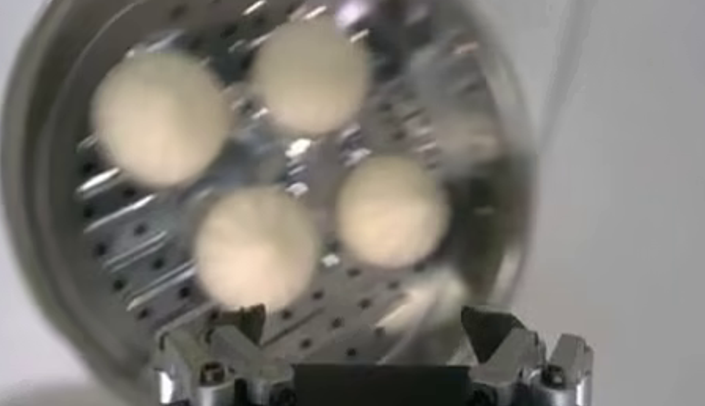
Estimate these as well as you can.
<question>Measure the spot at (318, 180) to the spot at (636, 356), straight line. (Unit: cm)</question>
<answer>31.0</answer>
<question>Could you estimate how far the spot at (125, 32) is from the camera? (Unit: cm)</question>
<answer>30.9</answer>
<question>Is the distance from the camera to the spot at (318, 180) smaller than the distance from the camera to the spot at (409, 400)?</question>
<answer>nope</answer>
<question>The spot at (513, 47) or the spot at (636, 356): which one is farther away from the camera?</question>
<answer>spot at (513, 47)</answer>
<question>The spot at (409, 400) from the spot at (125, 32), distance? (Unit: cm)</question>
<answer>27.2</answer>
